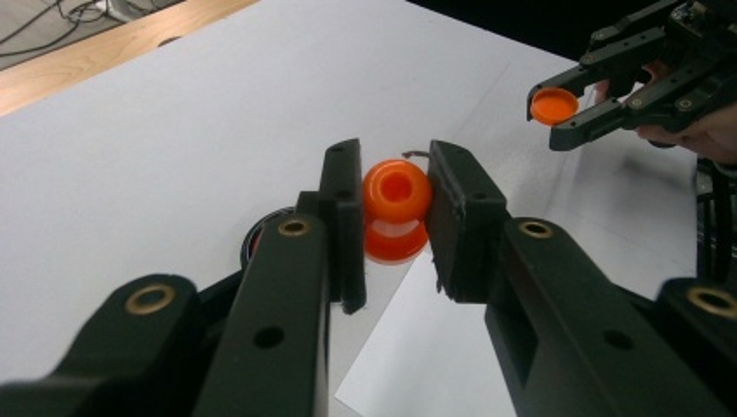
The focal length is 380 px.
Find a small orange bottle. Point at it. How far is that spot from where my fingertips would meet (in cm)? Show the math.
Where the fingertips would meet: pixel (385, 192), depth: about 10.8 cm
Small orange bottle: pixel (397, 190), depth: about 10.5 cm
Ahead = object depth - fingertip depth = 10.5 - 10.8 = -0.3 cm
Right of the fingertips: about 0.3 cm
Down from the fingertips: about 0.0 cm
Straight-line distance = sqrt(ahead^2 + right^2 + down^2) = sqrt((-0.3)^2 + 0.3^2 + 0.0^2) = 0.4 cm
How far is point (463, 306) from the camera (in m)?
0.23
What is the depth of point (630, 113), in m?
0.22
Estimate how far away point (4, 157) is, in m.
0.26
